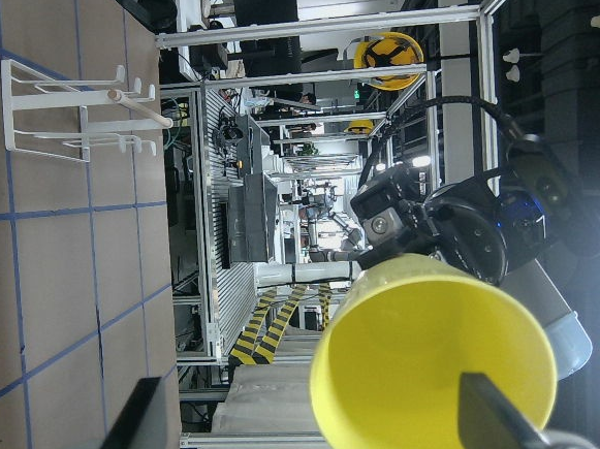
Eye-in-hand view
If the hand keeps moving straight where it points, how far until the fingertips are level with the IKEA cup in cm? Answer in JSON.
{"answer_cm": 5.1}
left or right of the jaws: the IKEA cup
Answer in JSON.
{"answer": "right"}
